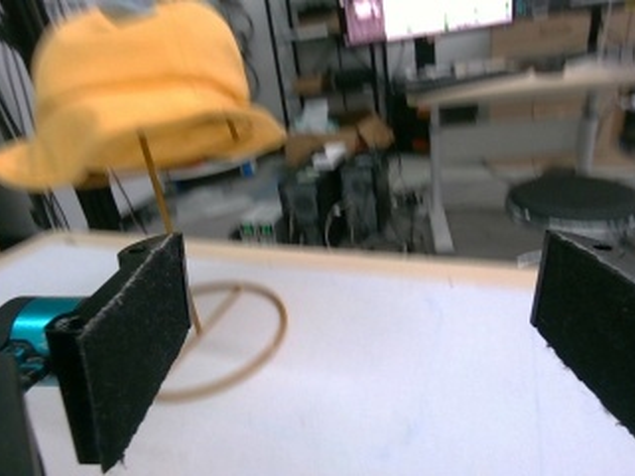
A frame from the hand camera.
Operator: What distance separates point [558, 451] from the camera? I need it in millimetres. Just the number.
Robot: 250
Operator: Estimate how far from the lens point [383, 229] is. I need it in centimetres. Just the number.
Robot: 191.0
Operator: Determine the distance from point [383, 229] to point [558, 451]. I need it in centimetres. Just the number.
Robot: 167.5
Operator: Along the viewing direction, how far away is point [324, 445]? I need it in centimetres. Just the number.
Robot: 27.4
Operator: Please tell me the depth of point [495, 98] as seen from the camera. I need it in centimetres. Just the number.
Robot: 130.9
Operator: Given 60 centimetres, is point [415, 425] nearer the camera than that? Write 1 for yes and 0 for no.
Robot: 1
